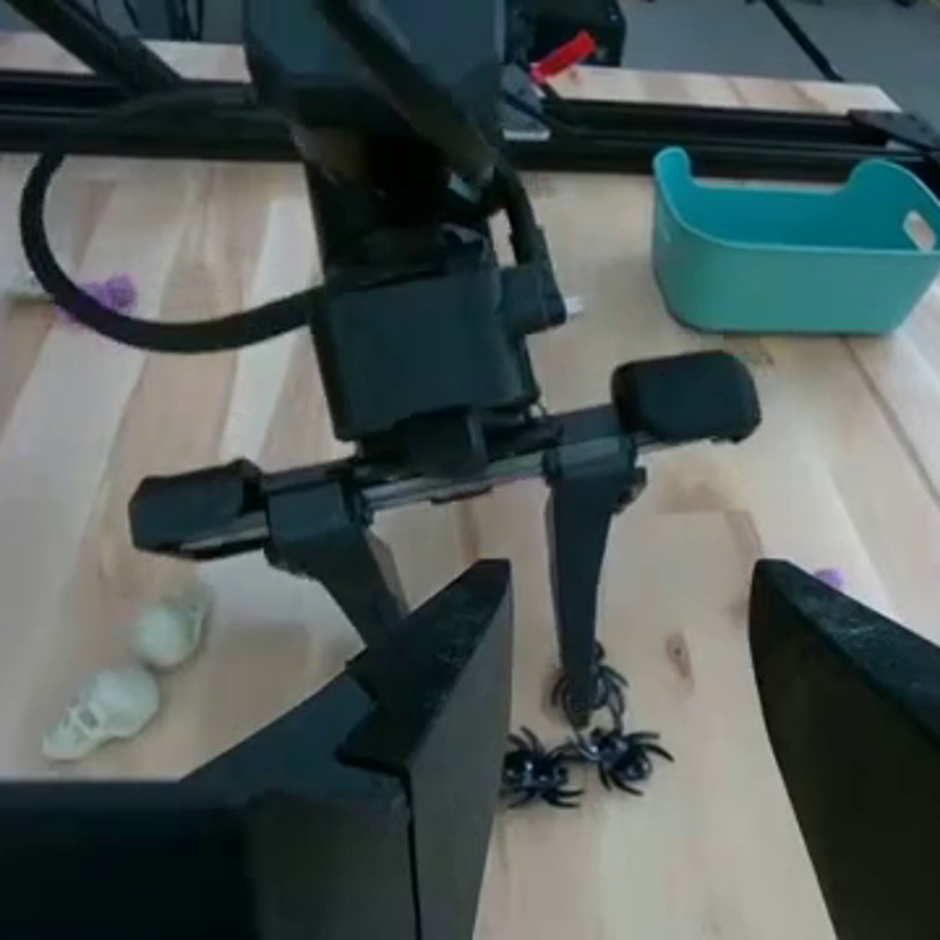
(1) how much to nudge the hand left or right for the teal tray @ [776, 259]
Solution: 8.7 cm to the right
(2) How far forward along the gripper's pointing direction does the tiny black spider @ [557, 695] sit relative to the gripper's fingertips?
Solution: 14.7 cm
(3) What's the tool-frame vertical offset between the gripper's line and the tiny black spider @ [557, 695]?
Solution: 11.9 cm down
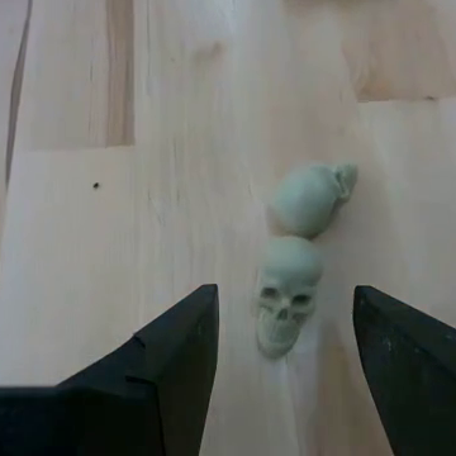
(4) How far forward along the gripper's pointing direction does the pale cream-green skull @ [290, 272] sit relative to the gripper's fingertips?
Solution: 1.2 cm
(5) What's the tool-frame vertical offset between the gripper's line and the pale cream-green skull @ [290, 272]?
Solution: 0.3 cm up
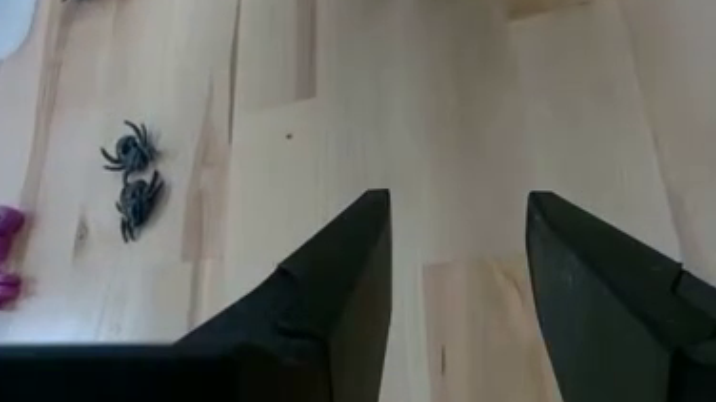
(6) How far forward along the gripper's pointing direction does the small black spider @ [139, 193] sit relative to the gripper's fingertips?
Solution: 15.7 cm
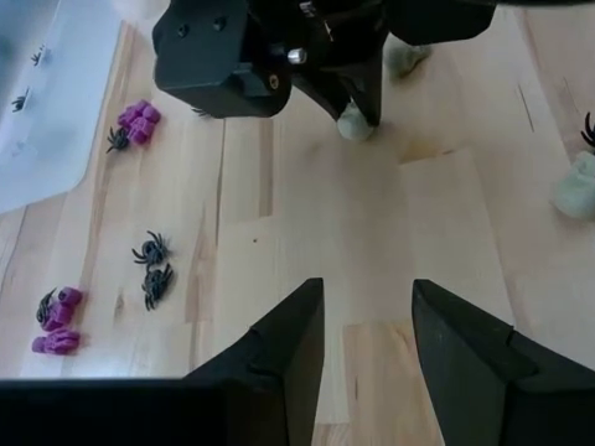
(7) How far forward along the gripper's pointing direction does the small black spider @ [154, 249] sit relative to the gripper's fingertips?
Solution: 17.3 cm
